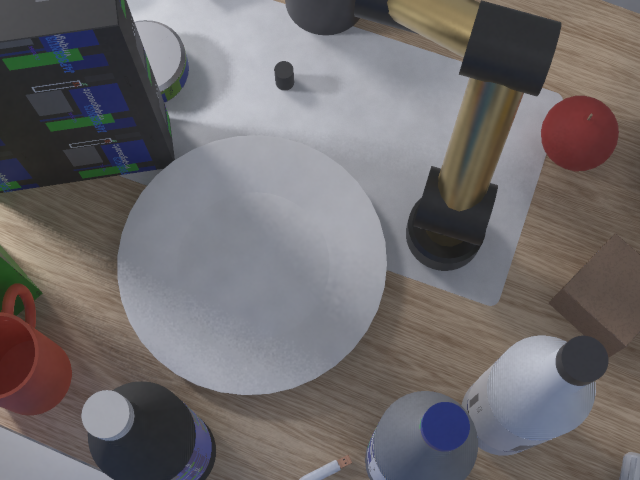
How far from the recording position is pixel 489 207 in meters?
0.84

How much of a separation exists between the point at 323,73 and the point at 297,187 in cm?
13.2

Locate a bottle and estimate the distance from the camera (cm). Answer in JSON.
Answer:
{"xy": [535, 392], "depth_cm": 68.4}

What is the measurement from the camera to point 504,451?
0.85 m

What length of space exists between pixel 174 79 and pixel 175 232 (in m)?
0.15

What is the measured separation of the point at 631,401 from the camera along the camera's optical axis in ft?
2.98

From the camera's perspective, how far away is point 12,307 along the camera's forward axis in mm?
838

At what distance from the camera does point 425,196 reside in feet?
2.77

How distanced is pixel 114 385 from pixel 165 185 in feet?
0.66

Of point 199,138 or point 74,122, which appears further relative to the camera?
point 199,138

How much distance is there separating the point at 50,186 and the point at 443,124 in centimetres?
40.4

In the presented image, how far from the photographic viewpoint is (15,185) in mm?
956

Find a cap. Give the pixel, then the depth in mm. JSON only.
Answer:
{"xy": [284, 75], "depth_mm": 975}

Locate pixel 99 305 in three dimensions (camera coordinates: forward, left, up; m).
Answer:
(0.936, 0.214, -0.064)

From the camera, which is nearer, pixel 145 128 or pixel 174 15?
pixel 145 128

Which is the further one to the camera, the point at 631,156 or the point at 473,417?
the point at 631,156

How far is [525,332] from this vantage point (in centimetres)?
92.7

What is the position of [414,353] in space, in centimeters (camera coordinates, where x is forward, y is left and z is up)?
(92.1, -9.0, -10.8)

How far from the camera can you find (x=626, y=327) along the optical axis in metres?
0.87
